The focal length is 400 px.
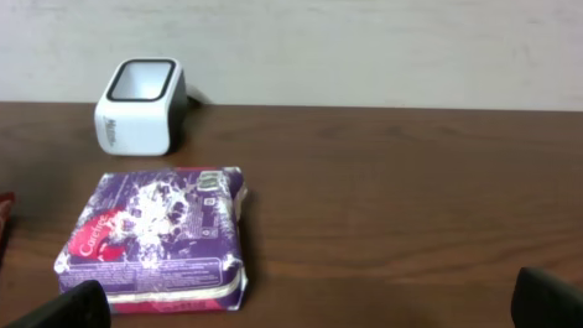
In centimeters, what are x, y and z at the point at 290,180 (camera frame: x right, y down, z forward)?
(-0.1, 1.7, 43.4)

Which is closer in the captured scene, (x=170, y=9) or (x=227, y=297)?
(x=227, y=297)

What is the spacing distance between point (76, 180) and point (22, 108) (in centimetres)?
26.7

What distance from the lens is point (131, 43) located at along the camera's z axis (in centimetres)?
57.9

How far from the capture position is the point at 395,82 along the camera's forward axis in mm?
576

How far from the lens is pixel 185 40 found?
0.57 m

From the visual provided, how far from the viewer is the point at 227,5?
0.54 m

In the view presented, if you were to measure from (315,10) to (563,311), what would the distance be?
20.22 inches

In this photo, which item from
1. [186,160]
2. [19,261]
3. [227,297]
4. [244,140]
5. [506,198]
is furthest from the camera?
[244,140]

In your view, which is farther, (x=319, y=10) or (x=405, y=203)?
(x=319, y=10)

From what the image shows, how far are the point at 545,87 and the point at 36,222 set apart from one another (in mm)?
653

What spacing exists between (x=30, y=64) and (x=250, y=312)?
0.55 meters

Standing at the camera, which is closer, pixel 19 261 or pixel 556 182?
pixel 19 261

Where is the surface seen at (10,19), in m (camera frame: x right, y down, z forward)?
(-0.398, -0.205, 0.576)

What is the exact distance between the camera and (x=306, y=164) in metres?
0.46

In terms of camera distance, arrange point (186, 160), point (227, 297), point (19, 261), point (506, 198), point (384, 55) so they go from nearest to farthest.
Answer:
1. point (227, 297)
2. point (19, 261)
3. point (506, 198)
4. point (186, 160)
5. point (384, 55)

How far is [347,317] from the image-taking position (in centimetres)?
28.3

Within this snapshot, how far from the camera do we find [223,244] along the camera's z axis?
27.2 cm

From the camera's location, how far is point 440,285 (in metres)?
0.31

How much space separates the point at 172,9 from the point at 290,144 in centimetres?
24.9

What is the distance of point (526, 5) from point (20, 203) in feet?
2.09

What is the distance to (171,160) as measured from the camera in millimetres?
476

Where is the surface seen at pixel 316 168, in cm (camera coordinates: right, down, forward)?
(2.8, 0.6, 45.3)
